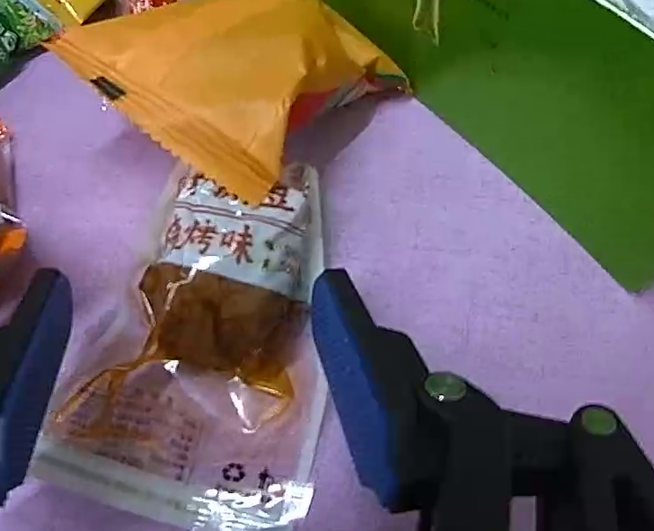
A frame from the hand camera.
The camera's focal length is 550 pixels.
For the spot at pixel x=354, y=104 and the spot at pixel x=243, y=230, which is farther from the camera?
The spot at pixel x=354, y=104.
distance from camera to the spot at pixel x=221, y=175 in inches?
4.7 in.
Camera distance of the spot at pixel x=320, y=131 in inches?
6.6 in.
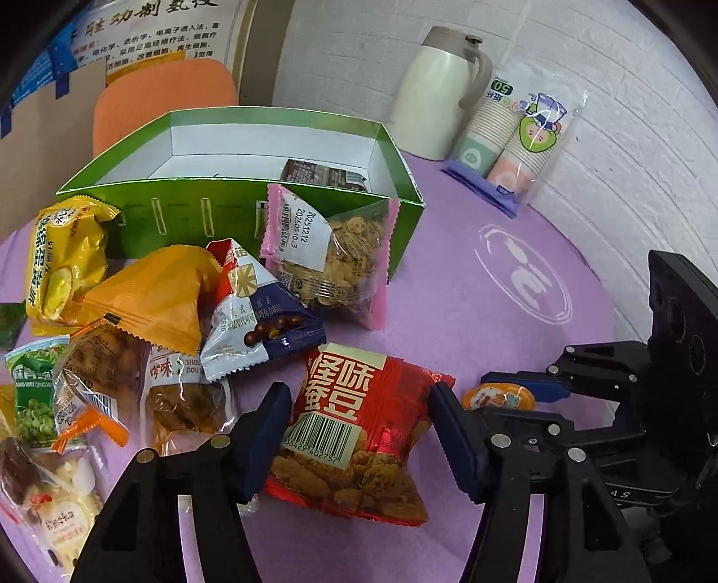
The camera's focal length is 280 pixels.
For the spot at pixel x=423, y=329 and the spot at pixel x=480, y=475, which is farther from the camera?
The spot at pixel x=423, y=329.
distance from camera to the spot at pixel x=246, y=231 in inches?
6.1 in.
Camera distance of the spot at pixel x=289, y=438 in inches?
3.8 in.
